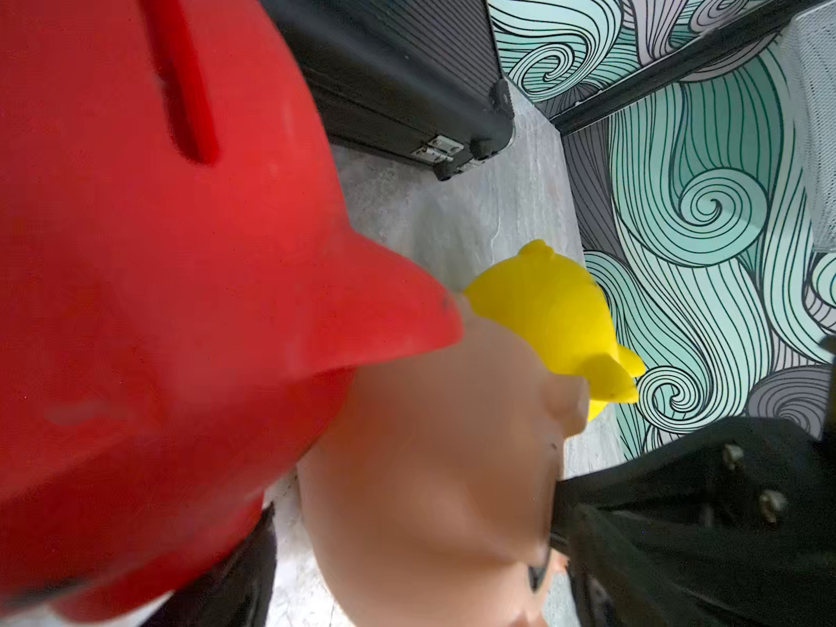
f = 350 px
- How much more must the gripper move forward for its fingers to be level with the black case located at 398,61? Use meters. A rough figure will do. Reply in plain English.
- That'd be 0.13 m.
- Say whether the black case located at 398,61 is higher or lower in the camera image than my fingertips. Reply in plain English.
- The black case located at 398,61 is higher in the camera image.
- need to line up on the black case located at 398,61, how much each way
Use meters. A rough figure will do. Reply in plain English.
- Move 0.01 m left and 0.11 m up.
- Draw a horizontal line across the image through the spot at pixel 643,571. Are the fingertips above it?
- Yes.
